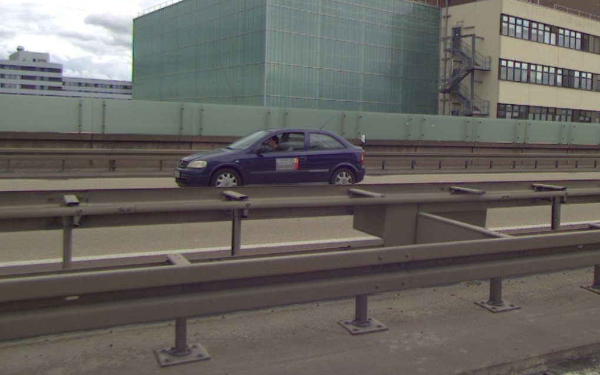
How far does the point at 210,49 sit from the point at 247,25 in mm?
7762

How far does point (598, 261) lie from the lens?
537 cm

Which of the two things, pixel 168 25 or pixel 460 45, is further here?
pixel 168 25

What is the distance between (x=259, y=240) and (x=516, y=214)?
15.1ft

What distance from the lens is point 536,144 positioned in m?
26.1

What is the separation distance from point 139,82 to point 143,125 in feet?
194

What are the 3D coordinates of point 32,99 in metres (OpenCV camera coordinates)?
(-7.64, -2.46, 17.28)

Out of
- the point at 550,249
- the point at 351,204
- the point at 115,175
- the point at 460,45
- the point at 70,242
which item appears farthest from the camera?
the point at 460,45

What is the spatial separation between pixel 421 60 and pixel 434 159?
3905 centimetres

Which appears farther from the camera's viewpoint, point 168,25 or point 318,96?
point 168,25

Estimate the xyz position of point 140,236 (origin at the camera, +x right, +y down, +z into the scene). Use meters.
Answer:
(-1.80, 0.52, 6.87)

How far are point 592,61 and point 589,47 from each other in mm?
1845

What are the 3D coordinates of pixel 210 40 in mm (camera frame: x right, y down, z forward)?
(-8805, -14068, 57630)

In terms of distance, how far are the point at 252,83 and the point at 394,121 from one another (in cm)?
3000

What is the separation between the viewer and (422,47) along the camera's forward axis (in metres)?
59.8

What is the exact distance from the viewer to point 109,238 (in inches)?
268

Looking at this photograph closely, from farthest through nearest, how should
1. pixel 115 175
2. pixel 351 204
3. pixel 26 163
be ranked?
pixel 26 163 > pixel 115 175 > pixel 351 204

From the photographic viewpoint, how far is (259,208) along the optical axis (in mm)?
5664

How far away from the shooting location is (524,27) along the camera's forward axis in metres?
57.2

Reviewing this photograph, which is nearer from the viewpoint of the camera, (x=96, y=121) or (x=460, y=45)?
(x=96, y=121)

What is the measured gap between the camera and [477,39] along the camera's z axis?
56.4 meters

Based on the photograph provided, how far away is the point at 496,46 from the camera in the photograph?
179 feet

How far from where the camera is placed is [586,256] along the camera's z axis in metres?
4.84
